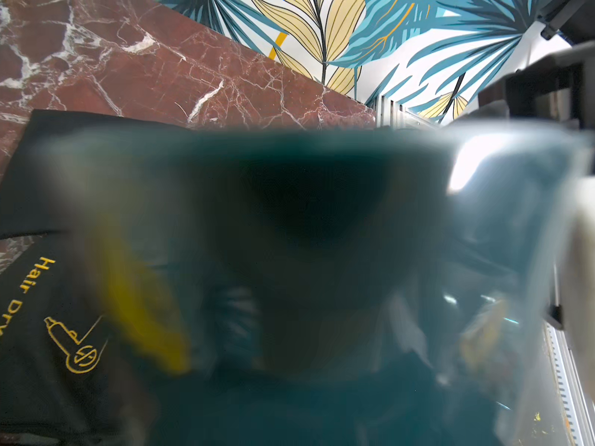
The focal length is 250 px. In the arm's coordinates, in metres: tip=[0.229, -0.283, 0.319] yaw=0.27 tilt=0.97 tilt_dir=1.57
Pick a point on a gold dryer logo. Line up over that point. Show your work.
Gold dryer logo: pixel (83, 350)
Where the gripper would land: (243, 354)
Offset right in the picture ≈ -0.164 m
Offset up in the picture ≈ 0.005 m
Picture right, in the arm's axes = (cos(yaw), sin(yaw)) = (cos(0.27), sin(0.27)) = (0.964, 0.267)
Picture up, in the arm's axes = (-sin(yaw), cos(yaw)) = (-0.267, 0.964)
Move = offset right · picture right + offset up · picture up = -0.164 · (0.964, 0.267) + 0.005 · (-0.267, 0.964) = (-0.159, -0.039) m
Target = tip + move = (0.229, -0.283) + (-0.159, -0.039) = (0.070, -0.322) m
Length of the move = √((-0.159)² + (-0.039)²) = 0.164 m
Lined up before the move (within 0.02 m)? 0.164 ≥ 0.02, so no
